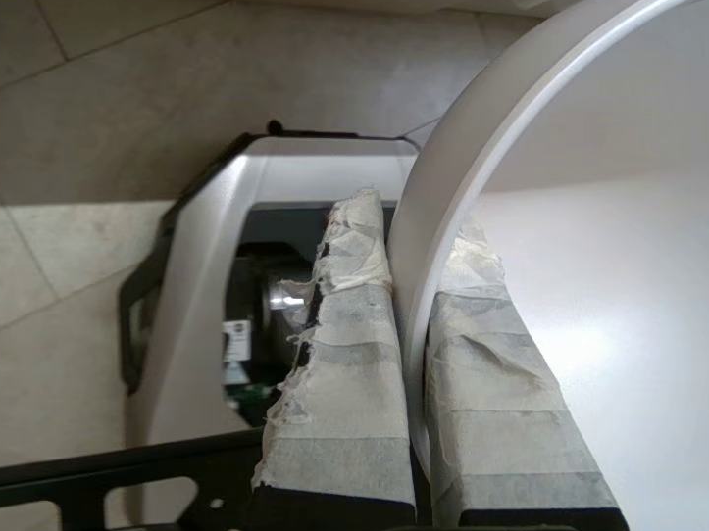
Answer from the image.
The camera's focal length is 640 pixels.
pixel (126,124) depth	1014 millimetres
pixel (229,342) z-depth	917 millimetres
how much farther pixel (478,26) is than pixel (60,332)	179 millimetres
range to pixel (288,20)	1077 millimetres
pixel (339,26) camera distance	1112 millimetres
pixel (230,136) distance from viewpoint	1080 millimetres
